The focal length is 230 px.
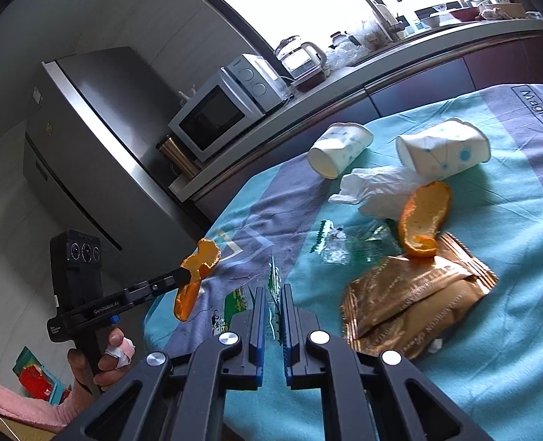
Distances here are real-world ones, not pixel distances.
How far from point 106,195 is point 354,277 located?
1024mm

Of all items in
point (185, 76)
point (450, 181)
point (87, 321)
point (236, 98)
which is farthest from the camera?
point (185, 76)

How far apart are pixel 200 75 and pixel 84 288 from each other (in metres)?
1.245

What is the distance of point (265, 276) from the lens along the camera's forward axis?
25.3 cm

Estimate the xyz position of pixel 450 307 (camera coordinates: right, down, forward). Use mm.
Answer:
(97, 45, 92)

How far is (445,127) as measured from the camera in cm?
16.7

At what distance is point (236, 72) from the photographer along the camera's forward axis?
0.721 m

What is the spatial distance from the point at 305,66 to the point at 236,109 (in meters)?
0.385

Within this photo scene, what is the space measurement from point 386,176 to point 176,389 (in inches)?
8.00

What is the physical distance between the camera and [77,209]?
0.927 metres

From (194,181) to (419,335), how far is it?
82.9 cm

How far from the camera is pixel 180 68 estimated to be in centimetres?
103.3

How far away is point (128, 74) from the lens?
0.860 m

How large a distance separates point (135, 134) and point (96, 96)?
0.277m

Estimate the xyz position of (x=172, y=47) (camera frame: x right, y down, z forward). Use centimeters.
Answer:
(-54.4, -98.1, 95.1)

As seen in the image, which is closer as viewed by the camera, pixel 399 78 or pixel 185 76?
pixel 399 78

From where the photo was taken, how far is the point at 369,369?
0.204 ft

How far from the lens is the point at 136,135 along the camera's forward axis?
2.656 ft

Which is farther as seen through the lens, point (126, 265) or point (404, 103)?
point (126, 265)

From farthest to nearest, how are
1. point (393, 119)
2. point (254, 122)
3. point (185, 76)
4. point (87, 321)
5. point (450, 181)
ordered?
point (185, 76)
point (254, 122)
point (393, 119)
point (450, 181)
point (87, 321)

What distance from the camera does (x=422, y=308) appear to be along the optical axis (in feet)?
0.338

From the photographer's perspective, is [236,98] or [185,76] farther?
[185,76]

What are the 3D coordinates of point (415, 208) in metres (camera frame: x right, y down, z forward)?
(0.105, -0.010, 0.146)
